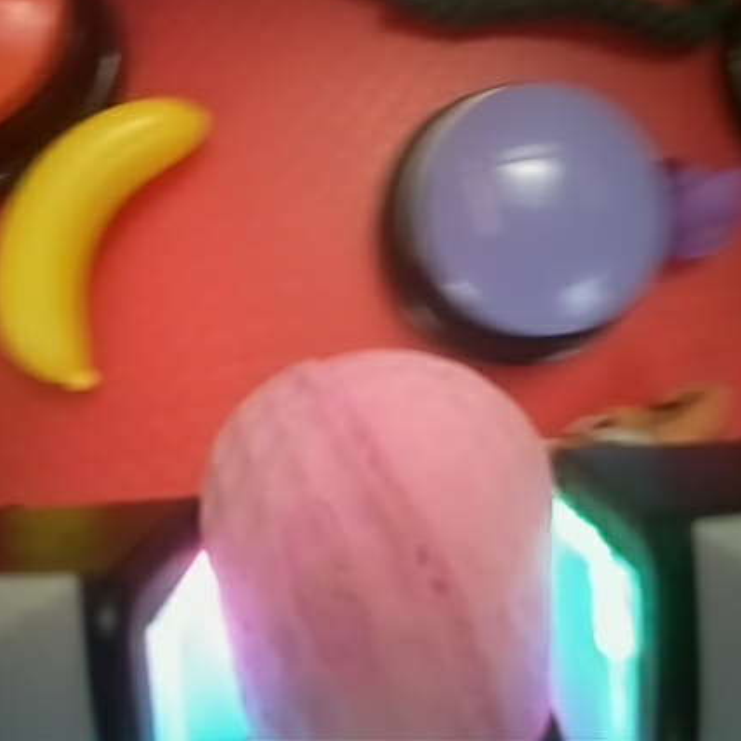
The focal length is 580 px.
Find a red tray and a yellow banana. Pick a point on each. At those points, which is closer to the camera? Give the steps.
Red tray: pixel (236, 271), depth ≈ 18.2 cm
Yellow banana: pixel (63, 202), depth ≈ 15.6 cm
Depths: 15.6 < 18.2
Closer to the camera: yellow banana
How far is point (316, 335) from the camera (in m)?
0.183
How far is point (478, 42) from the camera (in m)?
0.196
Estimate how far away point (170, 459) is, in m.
0.177
